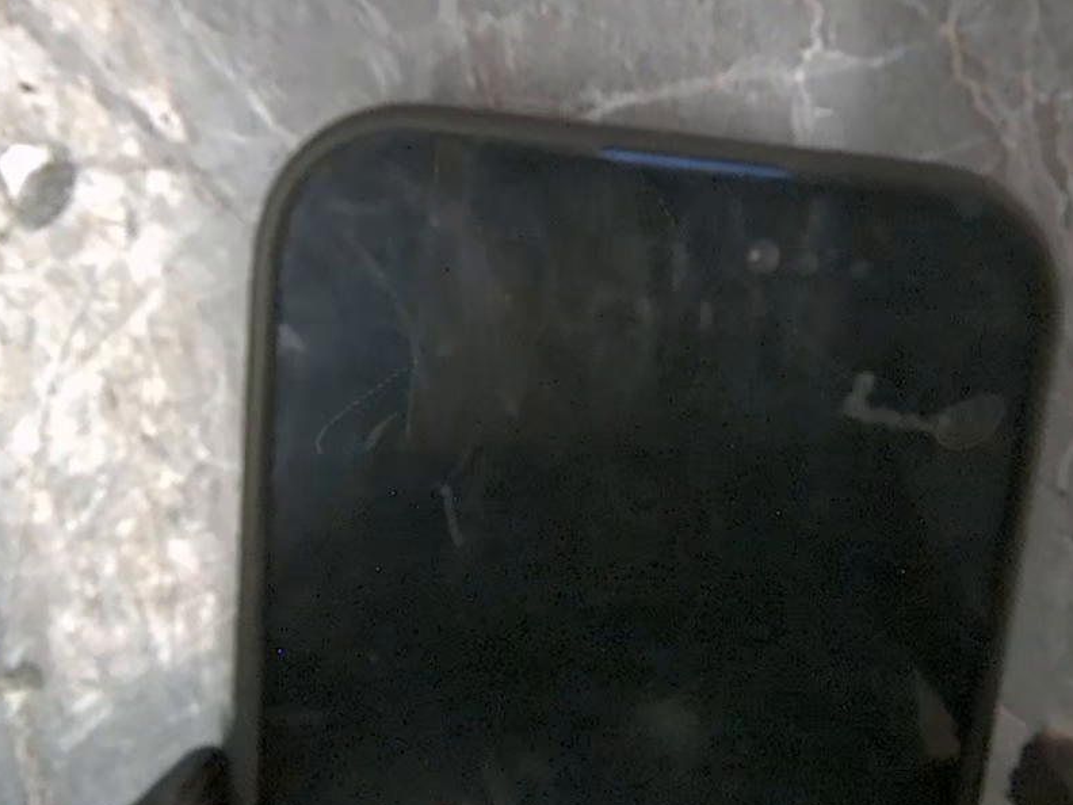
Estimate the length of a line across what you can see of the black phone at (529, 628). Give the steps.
Physical span ~ 8.0 cm
Endpoints: (242, 611), (999, 657)
Apparent span = sqrt((999 - 242)**2 + (657 - 611)**2) = 758 px
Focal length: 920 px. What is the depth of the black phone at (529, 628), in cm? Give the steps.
Distance = focal length * physical span / apparent span = 920 * 8.0 / 758 = 9.7 cm
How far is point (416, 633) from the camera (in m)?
0.09
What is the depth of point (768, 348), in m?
0.09
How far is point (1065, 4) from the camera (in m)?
0.10
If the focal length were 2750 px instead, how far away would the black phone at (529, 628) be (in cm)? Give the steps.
Distance = focal length * physical span / apparent span = 2750 * 8.0 / 758 = 29.0 cm
